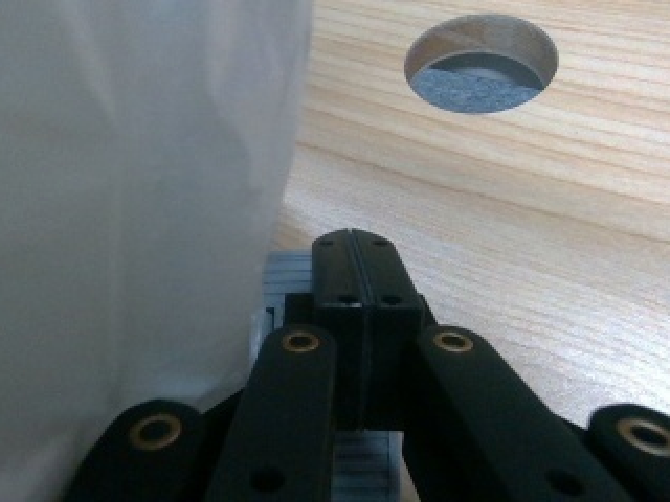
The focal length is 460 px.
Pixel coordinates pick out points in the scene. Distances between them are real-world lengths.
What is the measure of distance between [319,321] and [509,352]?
6.0 centimetres

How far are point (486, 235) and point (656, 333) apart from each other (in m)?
0.045

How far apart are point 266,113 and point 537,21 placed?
4.04 inches

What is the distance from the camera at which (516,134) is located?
0.478ft

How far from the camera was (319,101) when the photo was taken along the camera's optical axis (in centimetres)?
16.7

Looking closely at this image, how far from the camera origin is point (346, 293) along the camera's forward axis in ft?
0.260

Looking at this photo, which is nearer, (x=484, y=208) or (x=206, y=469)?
(x=206, y=469)

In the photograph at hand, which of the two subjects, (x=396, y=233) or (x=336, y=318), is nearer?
(x=336, y=318)

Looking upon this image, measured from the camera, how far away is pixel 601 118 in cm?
14.4

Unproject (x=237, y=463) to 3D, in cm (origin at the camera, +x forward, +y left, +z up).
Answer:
(5.0, 1.1, -2.4)

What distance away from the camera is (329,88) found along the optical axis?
169 mm

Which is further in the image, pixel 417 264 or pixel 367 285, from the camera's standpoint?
pixel 417 264

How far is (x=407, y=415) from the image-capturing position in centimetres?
7.6

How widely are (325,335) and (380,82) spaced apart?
0.121m

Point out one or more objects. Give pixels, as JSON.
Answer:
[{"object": "grey pedal", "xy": [296, 287]}, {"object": "white liner bag", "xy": [70, 210]}]

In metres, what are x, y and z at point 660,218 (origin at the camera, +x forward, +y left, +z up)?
(0.125, -0.085, 0.009)

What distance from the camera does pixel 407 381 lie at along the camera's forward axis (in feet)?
0.247

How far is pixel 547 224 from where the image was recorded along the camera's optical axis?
12.9 centimetres
